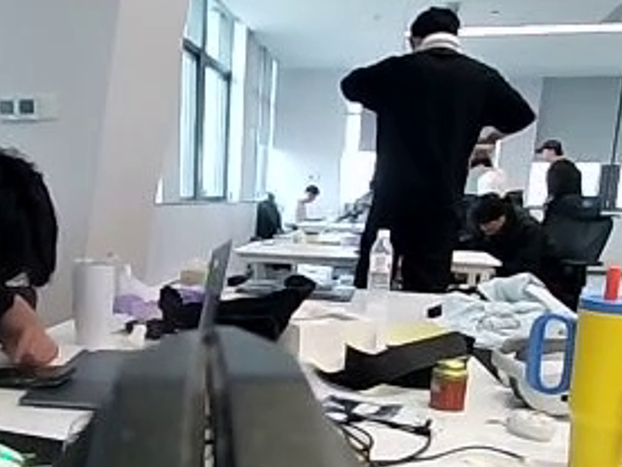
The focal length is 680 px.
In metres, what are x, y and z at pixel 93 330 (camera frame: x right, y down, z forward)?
(-0.434, 0.191, 1.316)

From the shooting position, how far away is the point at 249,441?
0.07 m

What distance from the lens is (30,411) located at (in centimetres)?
89.9

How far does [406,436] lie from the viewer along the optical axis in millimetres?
914

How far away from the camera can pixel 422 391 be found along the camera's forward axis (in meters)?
1.14

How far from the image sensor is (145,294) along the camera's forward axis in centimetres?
147.5

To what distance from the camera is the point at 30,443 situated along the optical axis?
0.77 metres

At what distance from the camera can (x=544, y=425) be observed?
0.96 m

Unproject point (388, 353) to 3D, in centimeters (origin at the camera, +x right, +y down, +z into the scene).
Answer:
(12.4, 19.3, 112.2)

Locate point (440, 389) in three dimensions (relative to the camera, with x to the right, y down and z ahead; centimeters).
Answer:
(19.1, 23.3, 104.8)

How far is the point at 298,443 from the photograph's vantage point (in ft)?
0.23

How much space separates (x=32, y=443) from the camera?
773 mm
